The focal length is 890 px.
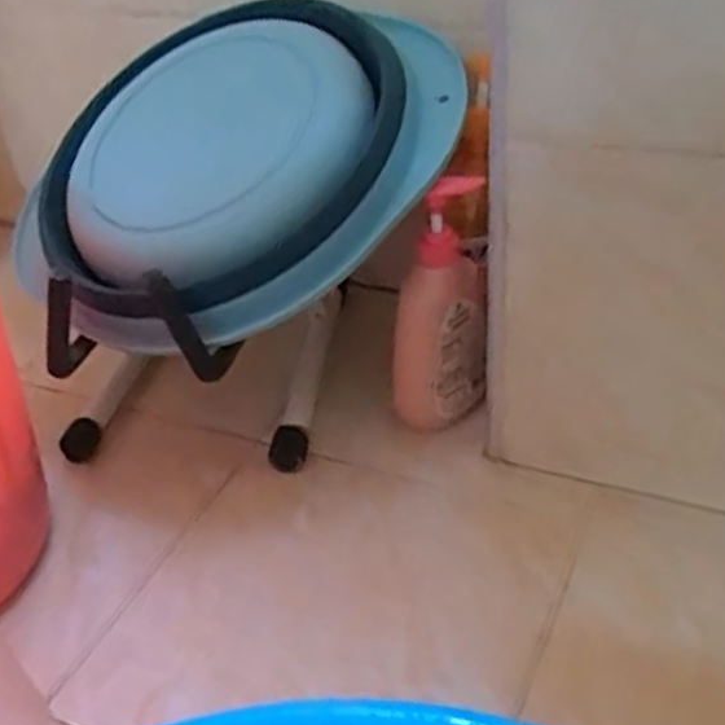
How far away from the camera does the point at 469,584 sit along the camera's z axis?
0.64 m

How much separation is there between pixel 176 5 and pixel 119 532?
548 mm

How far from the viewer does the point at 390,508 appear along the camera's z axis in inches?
28.78

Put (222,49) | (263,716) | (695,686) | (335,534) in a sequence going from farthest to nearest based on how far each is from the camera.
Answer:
(222,49) > (335,534) > (695,686) > (263,716)

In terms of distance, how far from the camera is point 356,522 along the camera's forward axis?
2.356 feet

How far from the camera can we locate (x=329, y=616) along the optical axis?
64.5cm

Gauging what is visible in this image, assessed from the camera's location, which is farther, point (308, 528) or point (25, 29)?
point (25, 29)

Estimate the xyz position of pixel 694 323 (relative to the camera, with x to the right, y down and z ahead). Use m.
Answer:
(0.231, -0.027, 0.629)

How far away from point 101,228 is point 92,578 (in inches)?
11.15

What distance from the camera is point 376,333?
1.01 meters

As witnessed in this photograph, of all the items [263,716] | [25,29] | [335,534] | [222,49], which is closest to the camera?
[263,716]

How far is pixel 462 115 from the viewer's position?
74.5 centimetres

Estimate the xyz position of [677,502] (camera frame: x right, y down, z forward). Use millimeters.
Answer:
(249, 111, 710)

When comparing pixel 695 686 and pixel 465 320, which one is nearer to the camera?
pixel 695 686

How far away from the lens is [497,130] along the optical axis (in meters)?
0.59

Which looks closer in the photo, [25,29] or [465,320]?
[465,320]

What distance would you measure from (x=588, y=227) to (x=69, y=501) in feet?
1.57

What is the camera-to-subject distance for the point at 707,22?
0.60 metres

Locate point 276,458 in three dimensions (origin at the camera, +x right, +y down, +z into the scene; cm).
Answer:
(-7.5, 8.4, 77.3)

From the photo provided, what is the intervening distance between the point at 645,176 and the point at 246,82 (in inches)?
14.62

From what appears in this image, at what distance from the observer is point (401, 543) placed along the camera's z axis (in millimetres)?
688

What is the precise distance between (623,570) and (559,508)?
73 millimetres

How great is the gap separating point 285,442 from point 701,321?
346 millimetres
